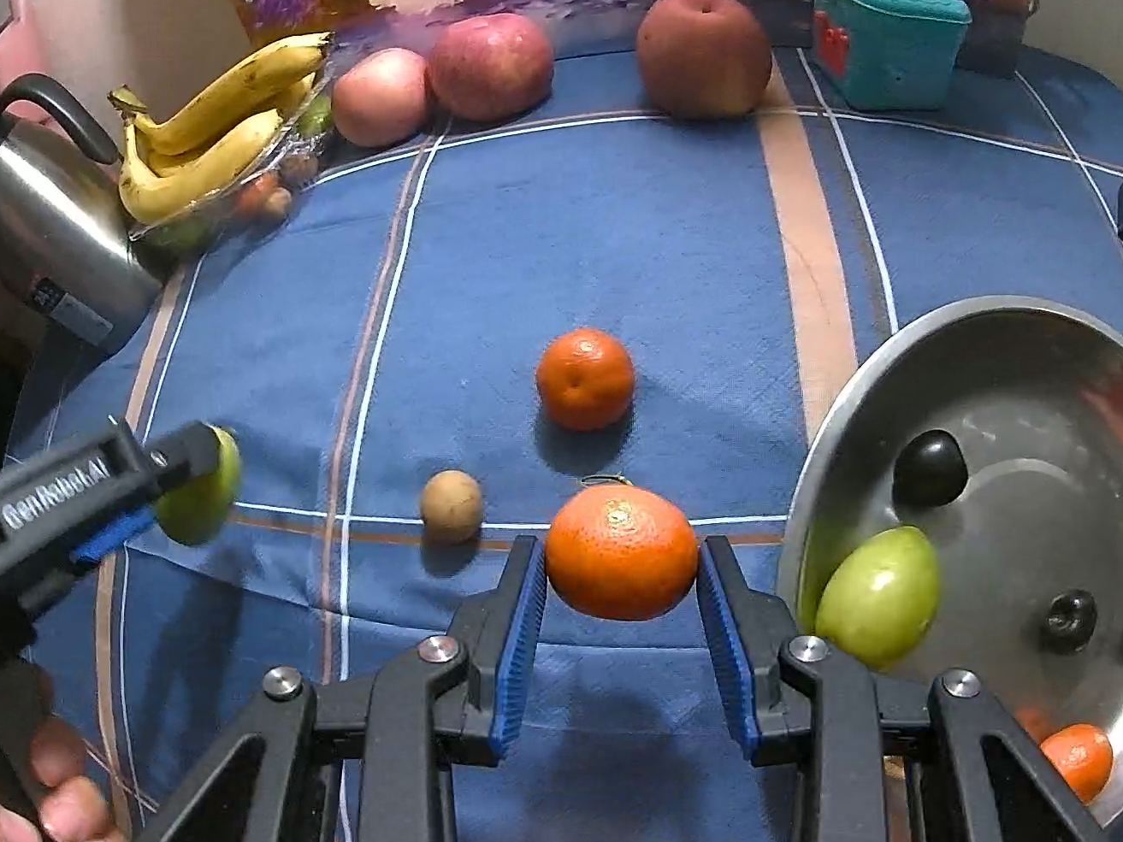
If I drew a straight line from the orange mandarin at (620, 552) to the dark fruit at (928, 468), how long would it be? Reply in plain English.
It's about 12.5 cm.
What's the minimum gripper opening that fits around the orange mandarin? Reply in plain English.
Somewhere near 3.4 cm.
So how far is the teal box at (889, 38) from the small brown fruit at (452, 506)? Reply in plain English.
Around 31.9 cm.
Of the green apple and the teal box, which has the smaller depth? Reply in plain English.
The green apple is closer.
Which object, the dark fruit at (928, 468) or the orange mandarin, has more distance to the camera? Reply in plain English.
The dark fruit is more distant.
